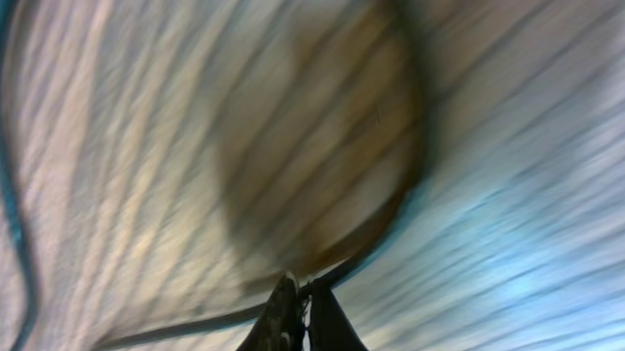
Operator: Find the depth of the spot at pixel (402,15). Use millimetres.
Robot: 69
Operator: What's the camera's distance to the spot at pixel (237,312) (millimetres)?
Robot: 122
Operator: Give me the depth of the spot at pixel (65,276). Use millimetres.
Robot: 136
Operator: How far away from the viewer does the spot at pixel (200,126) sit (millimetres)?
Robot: 91
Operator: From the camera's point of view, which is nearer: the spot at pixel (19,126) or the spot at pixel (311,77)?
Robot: spot at pixel (311,77)
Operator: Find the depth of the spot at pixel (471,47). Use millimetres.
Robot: 69
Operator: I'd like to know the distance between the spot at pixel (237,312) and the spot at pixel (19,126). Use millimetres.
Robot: 98
